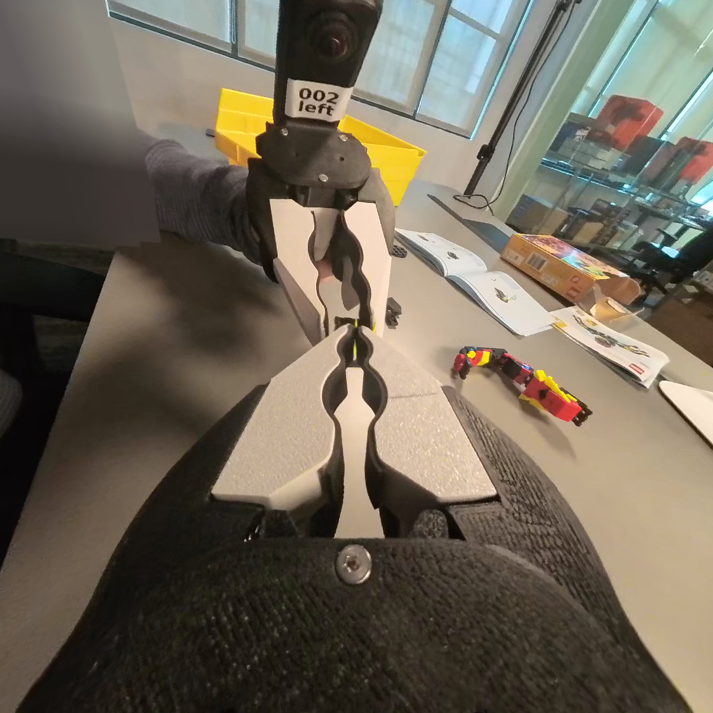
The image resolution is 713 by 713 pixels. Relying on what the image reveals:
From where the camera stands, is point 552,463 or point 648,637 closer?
point 648,637

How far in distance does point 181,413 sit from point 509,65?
394.6 cm

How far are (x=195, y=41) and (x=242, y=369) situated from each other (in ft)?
9.635

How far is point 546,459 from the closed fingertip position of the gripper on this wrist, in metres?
0.191

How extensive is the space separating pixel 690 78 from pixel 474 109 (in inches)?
111.26

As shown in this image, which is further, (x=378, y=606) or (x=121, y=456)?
(x=121, y=456)

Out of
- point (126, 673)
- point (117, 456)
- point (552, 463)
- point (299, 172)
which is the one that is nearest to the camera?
point (126, 673)

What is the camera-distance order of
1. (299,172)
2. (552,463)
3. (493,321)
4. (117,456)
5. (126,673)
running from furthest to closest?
(493,321) → (552,463) → (299,172) → (117,456) → (126,673)

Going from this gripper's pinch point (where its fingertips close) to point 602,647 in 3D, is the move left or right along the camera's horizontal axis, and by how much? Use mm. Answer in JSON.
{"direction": "right", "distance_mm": 35}

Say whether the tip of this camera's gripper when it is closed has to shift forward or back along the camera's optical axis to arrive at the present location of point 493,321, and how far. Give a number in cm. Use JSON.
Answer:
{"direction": "forward", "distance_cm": 21.6}

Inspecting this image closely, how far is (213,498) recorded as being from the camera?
0.212 ft

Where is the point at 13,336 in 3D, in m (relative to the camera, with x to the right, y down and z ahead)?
(-0.440, -0.026, 0.384)

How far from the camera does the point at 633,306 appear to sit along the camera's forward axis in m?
2.941

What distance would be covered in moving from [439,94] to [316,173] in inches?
137.68

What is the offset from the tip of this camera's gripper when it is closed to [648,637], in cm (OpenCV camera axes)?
(15.6, 16.3, 0.7)

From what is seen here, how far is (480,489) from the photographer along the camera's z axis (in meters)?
0.066

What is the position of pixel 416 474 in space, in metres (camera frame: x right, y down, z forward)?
(0.014, 0.027, 0.069)

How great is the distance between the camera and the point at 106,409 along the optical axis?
0.170 m

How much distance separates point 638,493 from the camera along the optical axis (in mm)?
231

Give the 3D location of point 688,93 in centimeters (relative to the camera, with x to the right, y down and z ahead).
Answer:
(393.4, -311.2, 354.3)

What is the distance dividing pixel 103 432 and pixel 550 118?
12.982 feet

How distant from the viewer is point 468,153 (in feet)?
10.246

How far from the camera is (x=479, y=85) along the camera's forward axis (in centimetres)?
279.5

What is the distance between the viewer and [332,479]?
7.2cm

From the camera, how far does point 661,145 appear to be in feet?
10.819

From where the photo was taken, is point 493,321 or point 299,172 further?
point 493,321

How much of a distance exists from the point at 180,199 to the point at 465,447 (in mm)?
313
